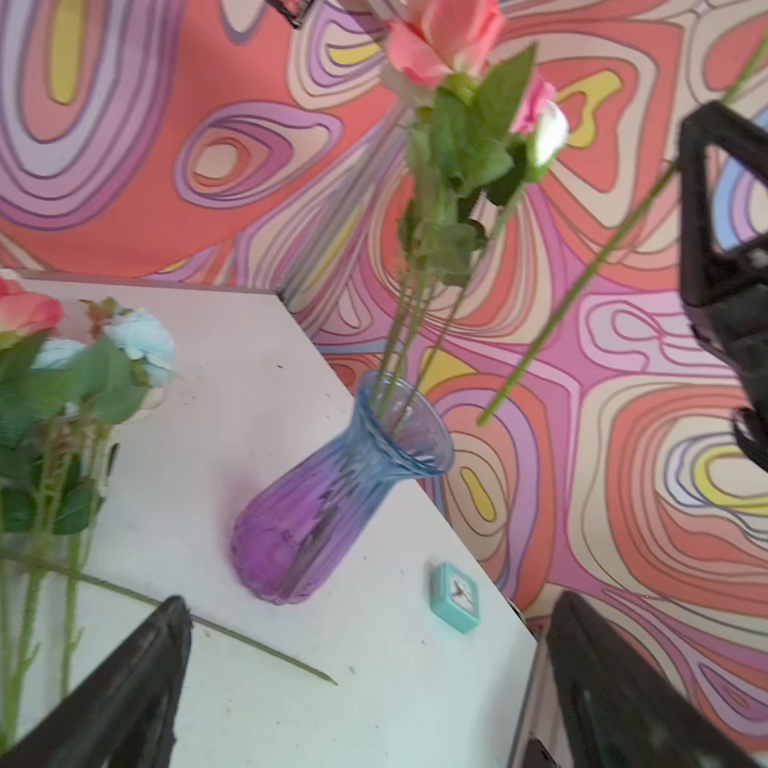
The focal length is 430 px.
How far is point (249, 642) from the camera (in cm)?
37.3
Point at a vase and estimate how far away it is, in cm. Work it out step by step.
Location: (333, 492)
Endpoints: (252, 592), (425, 400)
Span in pixels = sqrt((425 - 252)^2 + (592 - 400)^2) = 258 px
Real span ≈ 23.1 cm
Distance = focal length * real span / span in pixels = 430 * 23.1 / 258 = 38.5 cm
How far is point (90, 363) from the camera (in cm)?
35.0
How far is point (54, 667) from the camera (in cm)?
28.5
